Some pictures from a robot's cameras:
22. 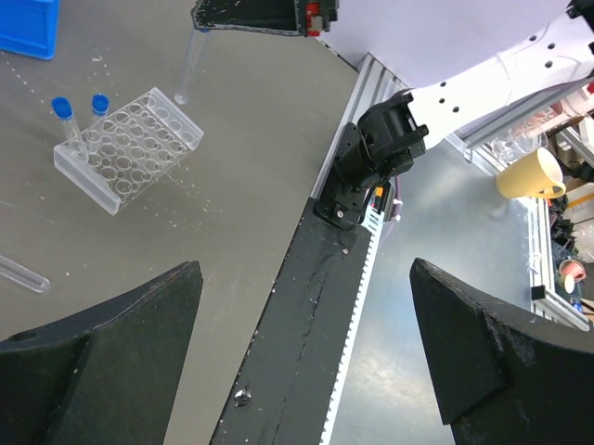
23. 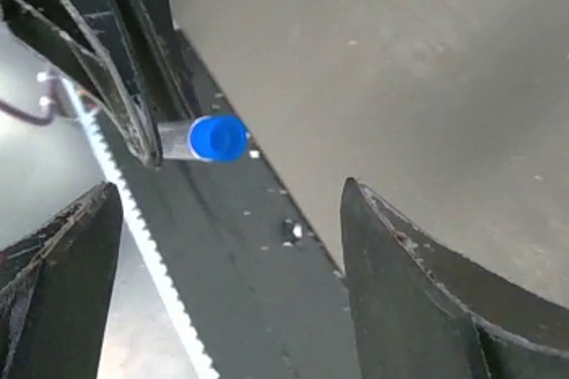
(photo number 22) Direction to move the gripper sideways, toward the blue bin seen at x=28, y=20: left.
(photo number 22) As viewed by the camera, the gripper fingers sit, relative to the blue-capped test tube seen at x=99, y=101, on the right.
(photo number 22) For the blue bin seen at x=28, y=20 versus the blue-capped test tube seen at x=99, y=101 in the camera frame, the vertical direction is up.
